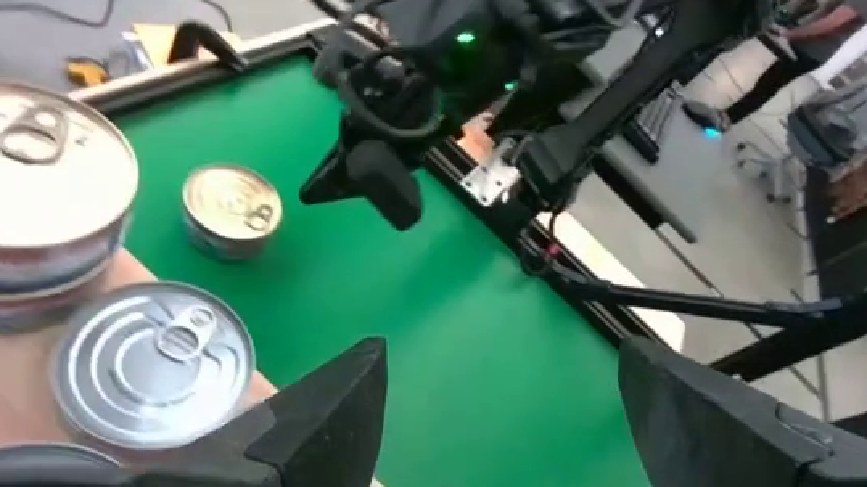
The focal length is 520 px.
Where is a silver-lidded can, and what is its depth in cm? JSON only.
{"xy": [37, 158], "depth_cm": 20.3}
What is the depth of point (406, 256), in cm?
61.6
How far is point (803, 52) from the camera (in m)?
3.642
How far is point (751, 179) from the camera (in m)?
4.228
